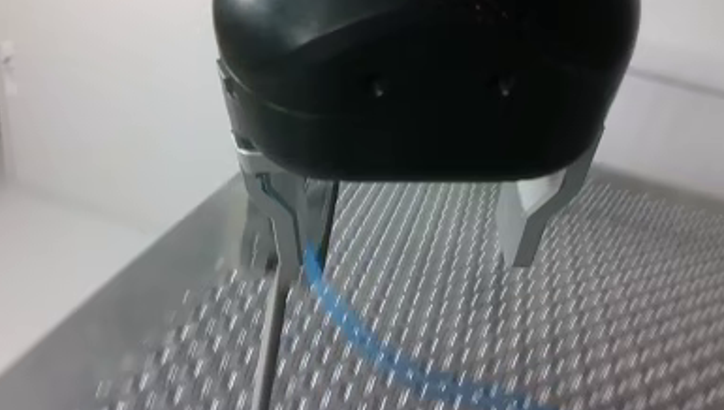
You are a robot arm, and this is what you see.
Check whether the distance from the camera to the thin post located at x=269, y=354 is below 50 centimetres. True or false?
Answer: true
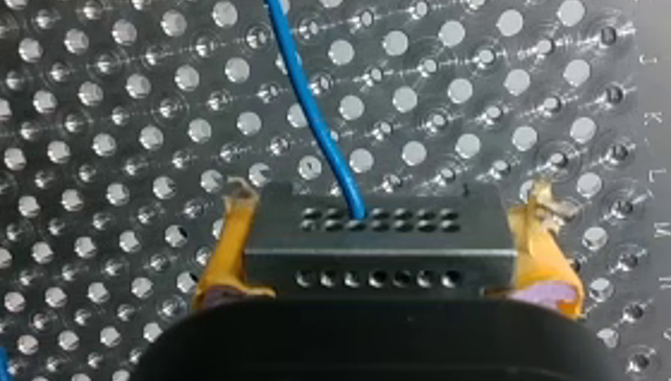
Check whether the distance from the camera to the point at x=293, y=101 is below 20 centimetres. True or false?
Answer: false
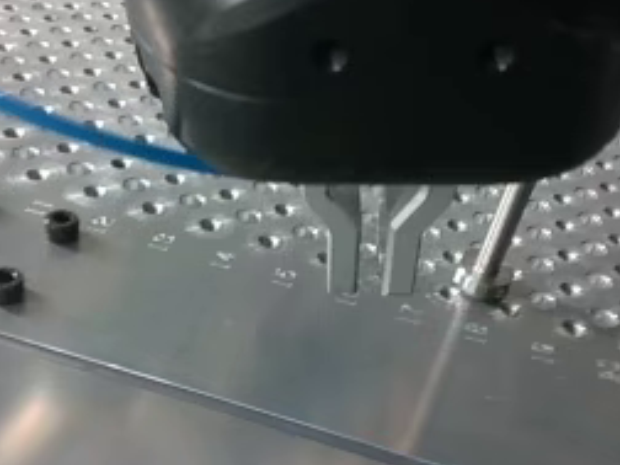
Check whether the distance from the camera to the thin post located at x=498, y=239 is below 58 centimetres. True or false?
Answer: true
